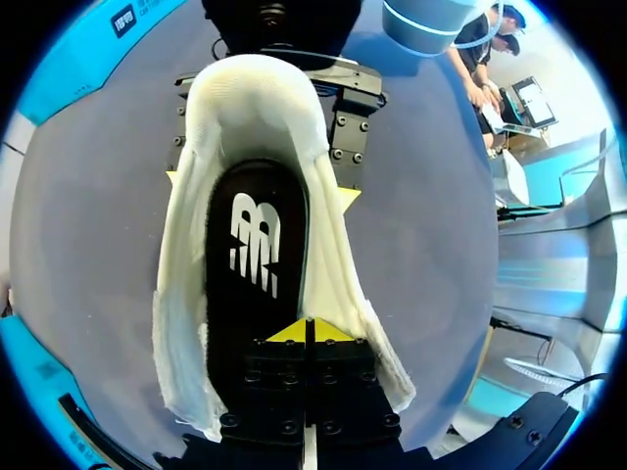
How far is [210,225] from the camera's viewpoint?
4.22 inches

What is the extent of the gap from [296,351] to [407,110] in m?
0.276

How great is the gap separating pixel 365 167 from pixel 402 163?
48 mm

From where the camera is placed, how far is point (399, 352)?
0.181 metres

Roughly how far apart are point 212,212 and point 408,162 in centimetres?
19.5

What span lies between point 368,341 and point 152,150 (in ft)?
0.731

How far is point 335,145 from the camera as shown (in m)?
0.107

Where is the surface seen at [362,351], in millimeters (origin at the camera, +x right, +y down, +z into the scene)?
(22, 47, 77)

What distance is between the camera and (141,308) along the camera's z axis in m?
0.128

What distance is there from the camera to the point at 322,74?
8.4 centimetres

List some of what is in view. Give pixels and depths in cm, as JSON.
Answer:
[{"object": "insole", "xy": [256, 263], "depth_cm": 11.6}]

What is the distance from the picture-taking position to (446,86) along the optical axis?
0.241 meters

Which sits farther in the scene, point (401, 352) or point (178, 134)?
point (401, 352)

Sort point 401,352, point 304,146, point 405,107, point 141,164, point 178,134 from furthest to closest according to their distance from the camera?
1. point 405,107
2. point 401,352
3. point 141,164
4. point 178,134
5. point 304,146

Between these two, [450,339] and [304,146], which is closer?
[304,146]

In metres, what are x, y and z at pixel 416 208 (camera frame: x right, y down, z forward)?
(0.109, -0.033, 0.194)

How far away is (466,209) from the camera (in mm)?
217

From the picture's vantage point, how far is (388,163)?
18.9cm
